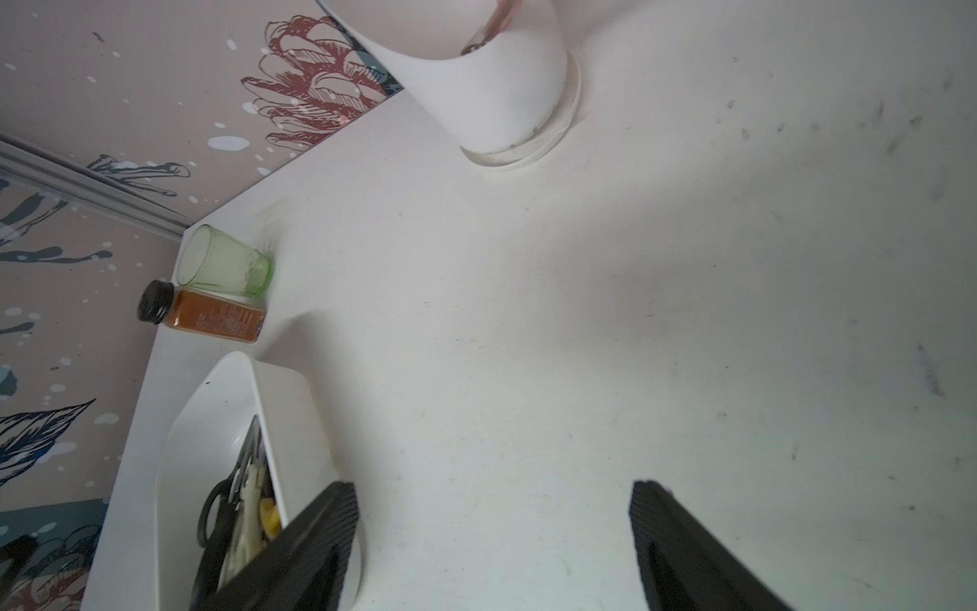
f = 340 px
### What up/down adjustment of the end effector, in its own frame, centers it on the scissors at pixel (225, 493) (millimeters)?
down: 209 millimeters

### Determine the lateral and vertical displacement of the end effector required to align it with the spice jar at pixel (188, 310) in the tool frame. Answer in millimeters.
left: 330 millimeters, down: 86 millimeters

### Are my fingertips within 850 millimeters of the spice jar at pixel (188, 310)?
yes

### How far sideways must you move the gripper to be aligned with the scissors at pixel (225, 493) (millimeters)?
left: 252 millimeters

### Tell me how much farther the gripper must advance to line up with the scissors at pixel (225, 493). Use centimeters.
around 15.3 centimeters

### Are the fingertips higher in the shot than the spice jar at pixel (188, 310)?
no

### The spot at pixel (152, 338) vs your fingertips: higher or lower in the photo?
higher

